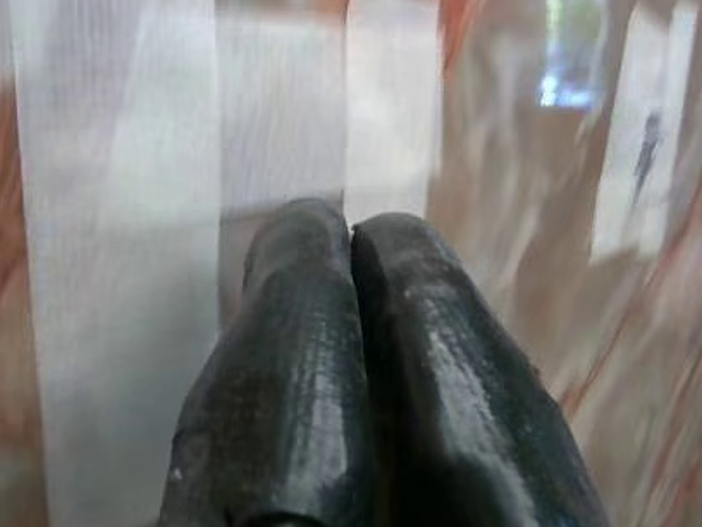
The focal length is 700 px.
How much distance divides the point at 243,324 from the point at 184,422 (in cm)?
1.1

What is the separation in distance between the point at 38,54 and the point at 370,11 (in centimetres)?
7.0

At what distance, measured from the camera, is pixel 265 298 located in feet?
0.233

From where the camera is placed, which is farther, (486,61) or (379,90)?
(486,61)

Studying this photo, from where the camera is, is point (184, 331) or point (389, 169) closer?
point (184, 331)

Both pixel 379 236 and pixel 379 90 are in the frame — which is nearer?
pixel 379 236

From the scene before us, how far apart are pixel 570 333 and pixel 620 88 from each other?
0.092 m

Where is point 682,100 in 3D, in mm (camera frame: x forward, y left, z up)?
(316, -146, 73)

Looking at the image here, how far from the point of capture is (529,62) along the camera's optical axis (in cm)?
19.9

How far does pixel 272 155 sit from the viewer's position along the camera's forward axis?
0.126 m

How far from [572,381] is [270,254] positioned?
22.0 cm

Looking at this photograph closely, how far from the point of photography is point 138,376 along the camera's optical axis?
0.375 feet

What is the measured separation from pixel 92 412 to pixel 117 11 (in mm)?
62

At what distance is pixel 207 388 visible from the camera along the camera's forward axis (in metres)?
0.064

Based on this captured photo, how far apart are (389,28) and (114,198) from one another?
0.072 metres

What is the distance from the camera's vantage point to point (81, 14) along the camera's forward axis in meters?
0.094

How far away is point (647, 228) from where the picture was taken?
1.025 ft

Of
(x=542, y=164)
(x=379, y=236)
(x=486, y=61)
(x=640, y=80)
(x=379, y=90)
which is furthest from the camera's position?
(x=640, y=80)

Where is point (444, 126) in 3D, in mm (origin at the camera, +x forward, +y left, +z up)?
(170, -23, 34)

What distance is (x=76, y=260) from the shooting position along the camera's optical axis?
101 millimetres

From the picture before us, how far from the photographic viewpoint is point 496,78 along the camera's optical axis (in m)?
0.185

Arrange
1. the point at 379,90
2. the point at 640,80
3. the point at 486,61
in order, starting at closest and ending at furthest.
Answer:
the point at 379,90 < the point at 486,61 < the point at 640,80

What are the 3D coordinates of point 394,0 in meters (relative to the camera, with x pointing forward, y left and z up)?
(0.144, -0.009, 0.055)
